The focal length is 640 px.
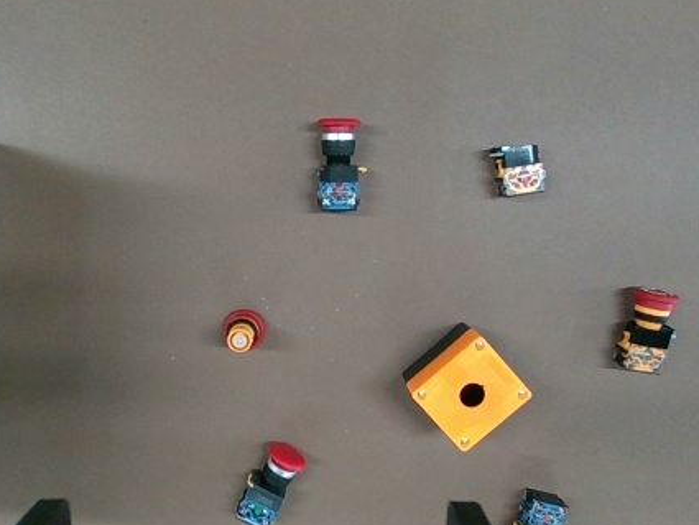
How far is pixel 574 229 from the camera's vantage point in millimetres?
597

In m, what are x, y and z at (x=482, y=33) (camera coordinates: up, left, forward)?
(0.197, -0.115, 0.572)

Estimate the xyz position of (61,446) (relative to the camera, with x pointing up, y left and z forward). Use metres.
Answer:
(-0.177, 0.277, 0.587)

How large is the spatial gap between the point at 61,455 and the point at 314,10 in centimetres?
47.2

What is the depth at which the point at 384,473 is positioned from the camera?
0.610 m

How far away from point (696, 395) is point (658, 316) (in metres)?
0.105

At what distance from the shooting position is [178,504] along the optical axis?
1.970 ft

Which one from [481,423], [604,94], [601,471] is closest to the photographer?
[481,423]

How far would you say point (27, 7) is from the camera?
0.544m

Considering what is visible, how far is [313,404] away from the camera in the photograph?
23.55 inches

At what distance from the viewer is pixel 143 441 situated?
59.1cm

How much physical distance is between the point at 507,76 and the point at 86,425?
502 mm

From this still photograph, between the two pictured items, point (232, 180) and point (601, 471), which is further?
point (601, 471)

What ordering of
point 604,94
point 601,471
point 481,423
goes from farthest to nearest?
point 601,471 → point 604,94 → point 481,423

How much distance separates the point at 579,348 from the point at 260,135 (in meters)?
0.355

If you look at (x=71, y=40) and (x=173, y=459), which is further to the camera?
(x=173, y=459)

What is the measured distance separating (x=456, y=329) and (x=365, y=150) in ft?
0.602

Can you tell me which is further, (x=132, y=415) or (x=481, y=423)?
(x=132, y=415)

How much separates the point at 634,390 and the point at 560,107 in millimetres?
276

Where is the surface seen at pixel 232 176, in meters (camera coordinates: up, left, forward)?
(0.076, 0.105, 0.571)

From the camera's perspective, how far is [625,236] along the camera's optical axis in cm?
60.0

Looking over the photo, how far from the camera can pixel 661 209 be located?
0.600 m

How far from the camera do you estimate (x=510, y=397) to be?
1.786 ft
